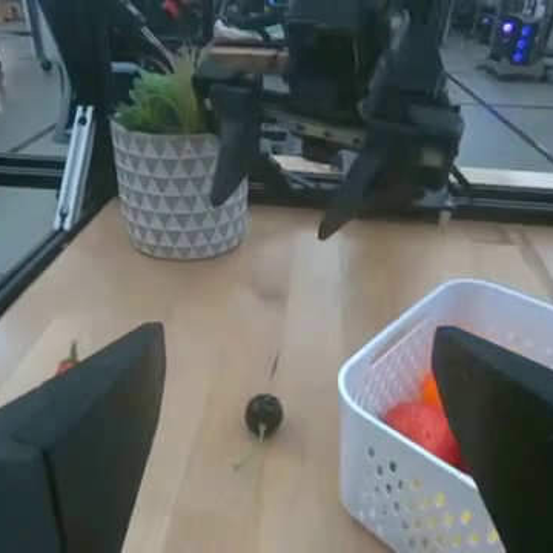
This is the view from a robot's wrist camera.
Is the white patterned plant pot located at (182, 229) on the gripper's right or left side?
Going by the photo, left.

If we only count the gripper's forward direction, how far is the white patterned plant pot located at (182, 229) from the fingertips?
About 36.6 cm.

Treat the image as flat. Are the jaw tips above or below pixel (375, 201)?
The jaw tips appear below pixel (375, 201) in the image.

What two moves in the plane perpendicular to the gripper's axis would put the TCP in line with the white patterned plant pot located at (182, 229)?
It's 7.7 cm to the left and 7.3 cm down in the gripper's frame.

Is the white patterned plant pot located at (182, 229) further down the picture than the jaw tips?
No.

